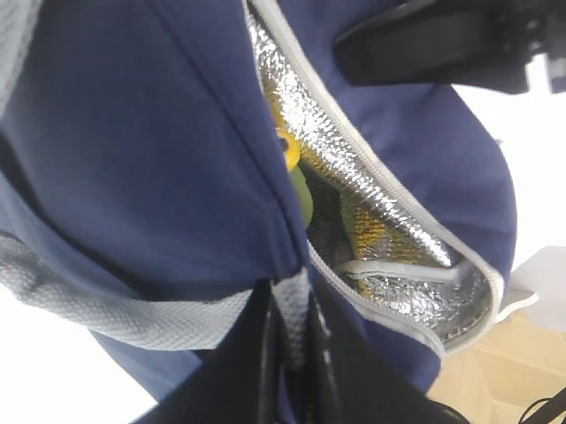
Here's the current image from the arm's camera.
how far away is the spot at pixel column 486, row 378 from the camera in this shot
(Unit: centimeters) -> 145 cm.
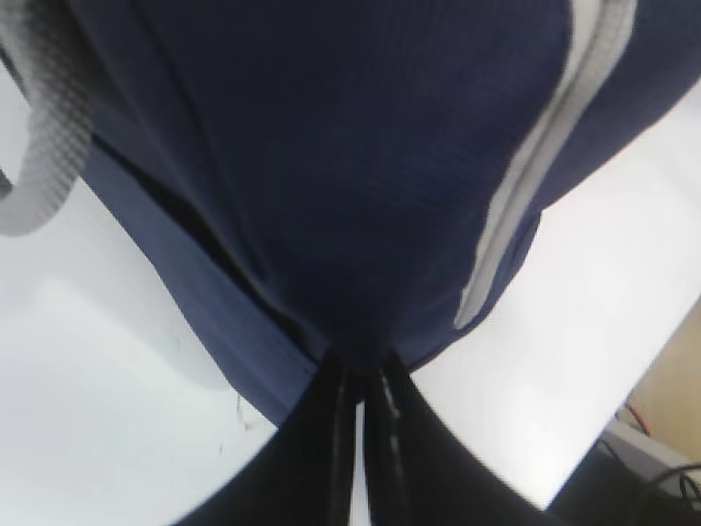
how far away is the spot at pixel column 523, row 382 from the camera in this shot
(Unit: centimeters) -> 30 cm.
